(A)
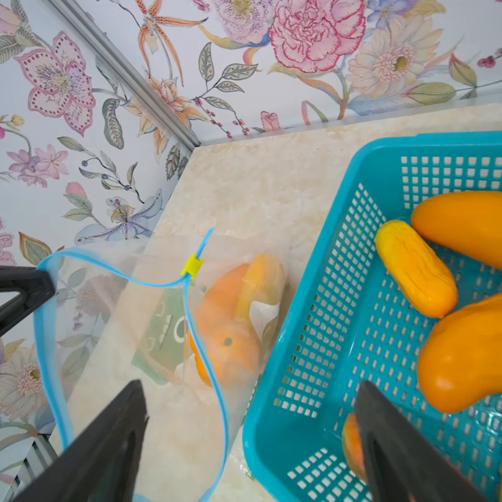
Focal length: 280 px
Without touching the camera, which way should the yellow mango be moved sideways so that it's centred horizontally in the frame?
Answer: left
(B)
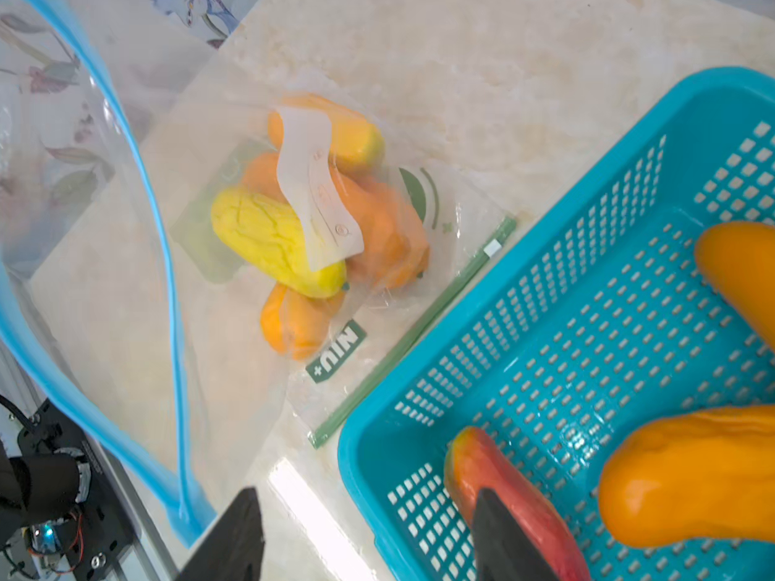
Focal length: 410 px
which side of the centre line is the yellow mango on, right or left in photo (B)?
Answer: left
